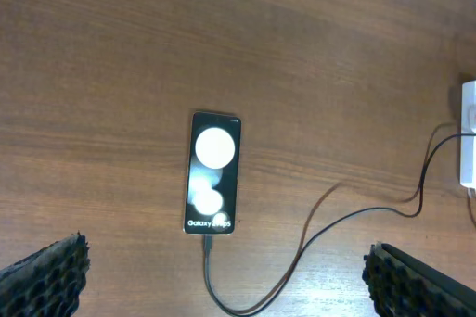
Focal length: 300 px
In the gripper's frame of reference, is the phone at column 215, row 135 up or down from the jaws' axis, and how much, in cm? down: 9.4 centimeters
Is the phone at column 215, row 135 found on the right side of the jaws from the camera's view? nope
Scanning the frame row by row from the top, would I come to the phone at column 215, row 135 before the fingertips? yep
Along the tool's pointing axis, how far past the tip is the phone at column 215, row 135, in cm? 31.5 centimeters
